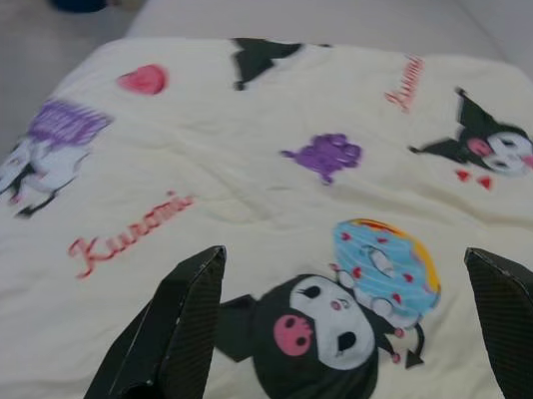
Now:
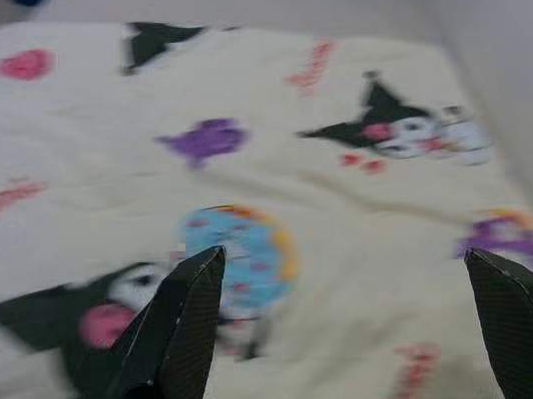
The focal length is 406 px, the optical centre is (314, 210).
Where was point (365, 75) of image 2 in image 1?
[457, 92]
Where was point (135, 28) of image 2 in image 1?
[238, 44]
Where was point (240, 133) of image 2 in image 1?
[358, 147]
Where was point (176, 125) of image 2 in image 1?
[297, 139]
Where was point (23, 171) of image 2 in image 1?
[173, 184]
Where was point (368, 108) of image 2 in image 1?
[463, 125]
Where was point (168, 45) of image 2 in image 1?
[273, 61]
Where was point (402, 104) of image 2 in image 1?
[496, 120]
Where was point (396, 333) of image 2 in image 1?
out of view
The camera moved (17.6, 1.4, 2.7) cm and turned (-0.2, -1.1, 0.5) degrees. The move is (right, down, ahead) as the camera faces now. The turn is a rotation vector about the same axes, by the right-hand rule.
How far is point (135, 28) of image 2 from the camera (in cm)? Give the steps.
In image 1: (238, 44)
Lens distortion: small
Without the rotation = (238, 44) rotated by (0.2, 1.1, -0.5) degrees = (244, 44)
Shift in x = 244 - 135 = 109 px
Pixels from centre = 244 - 314 = -70 px
Depth = (focal length · move right - pixels from centre · move ahead) / shift = (406 · 17.6 - (-70) · 2.7) / 109 = (7145.6 - (-189)) / 109 = 7334.6 / 109 = 67.3 cm
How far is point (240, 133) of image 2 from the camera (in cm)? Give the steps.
In image 1: (358, 147)
Lens distortion: small
Without the rotation = (358, 147) rotated by (0.2, 1.1, -0.5) degrees = (365, 145)
Shift in x = 365 - 240 = 125 px
Pixels from centre = 365 - 314 = 51 px
Depth = (focal length · move right - pixels from centre · move ahead) / shift = (406 · 17.6 - 51 · 2.7) / 125 = (7145.6 - 137.7) / 125 = 7007.9 / 125 = 56.1 cm
